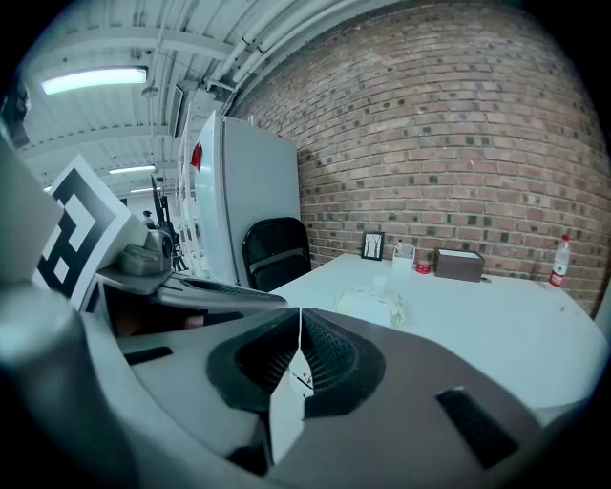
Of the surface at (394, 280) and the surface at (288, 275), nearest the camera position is the surface at (394, 280).
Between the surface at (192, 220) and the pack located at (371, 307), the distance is 47.7 inches.
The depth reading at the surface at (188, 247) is 60.0 inches.
